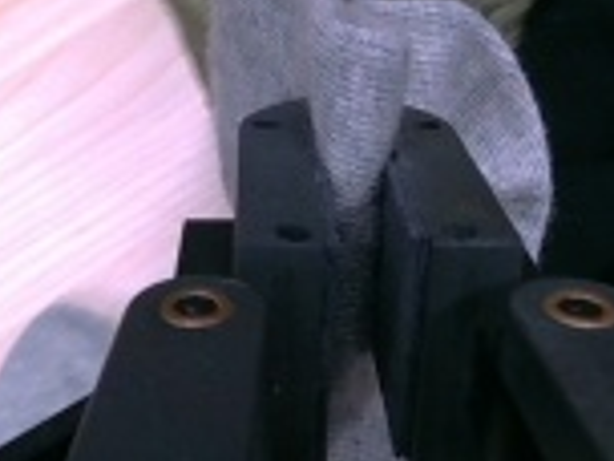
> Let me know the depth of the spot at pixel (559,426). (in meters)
About 0.067 meters from the camera.
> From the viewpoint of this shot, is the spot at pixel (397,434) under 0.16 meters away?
yes
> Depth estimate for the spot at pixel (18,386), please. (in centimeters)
Its depth is about 30.4 centimeters.
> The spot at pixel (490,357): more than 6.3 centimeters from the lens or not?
yes
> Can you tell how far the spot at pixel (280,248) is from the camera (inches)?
Approximately 3.3 inches.
